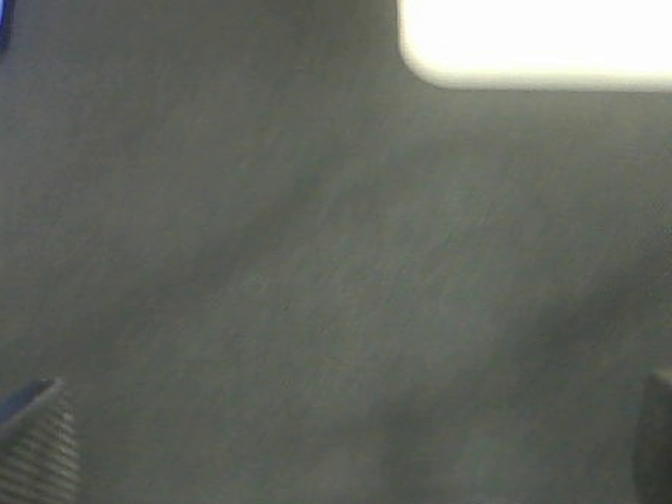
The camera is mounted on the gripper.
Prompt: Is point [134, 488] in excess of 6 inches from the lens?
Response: yes

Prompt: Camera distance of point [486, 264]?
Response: 14.4 inches

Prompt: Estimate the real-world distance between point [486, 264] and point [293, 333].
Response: 3.9 inches

